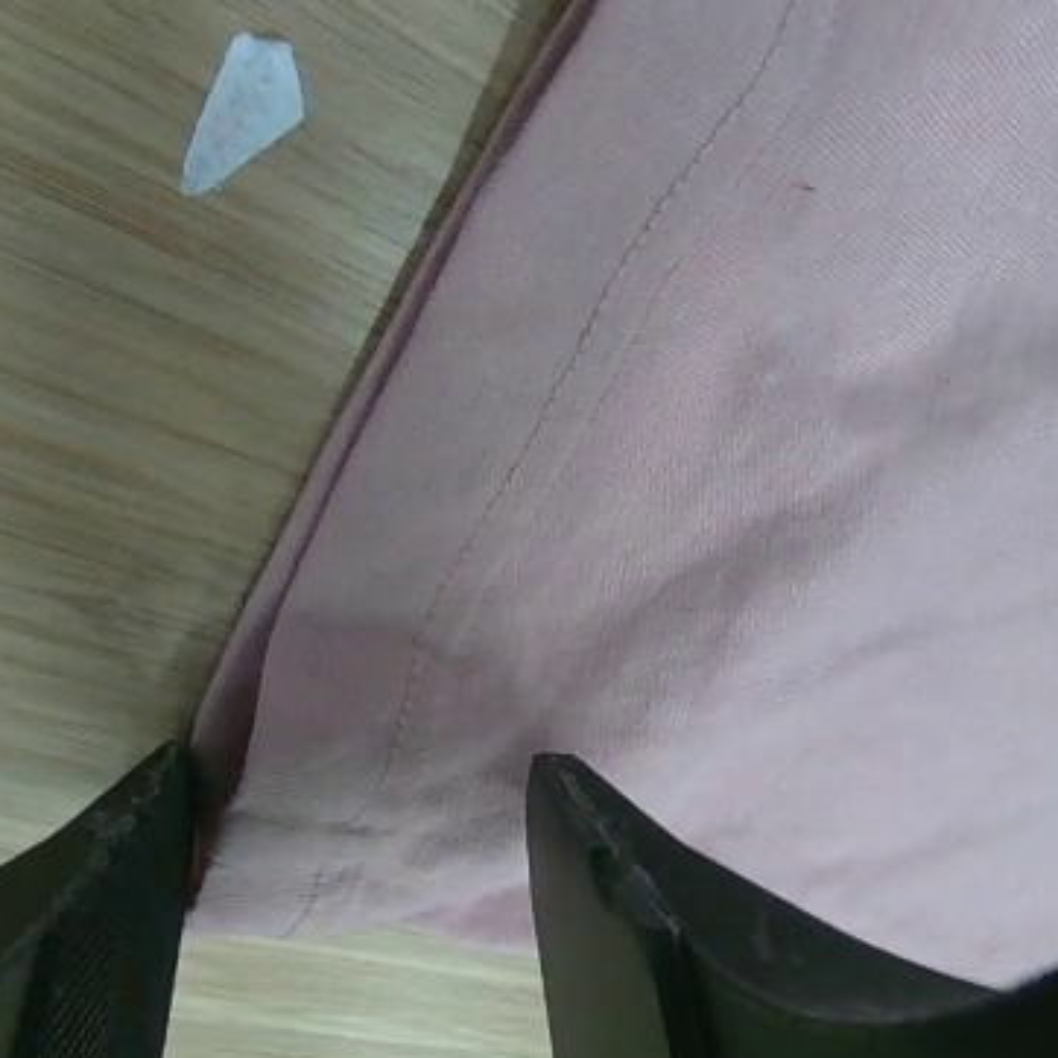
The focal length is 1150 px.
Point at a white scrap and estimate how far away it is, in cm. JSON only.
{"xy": [238, 112], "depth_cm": 11.1}
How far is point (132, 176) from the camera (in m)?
0.11
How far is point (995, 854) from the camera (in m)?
0.22
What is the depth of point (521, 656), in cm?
15.8
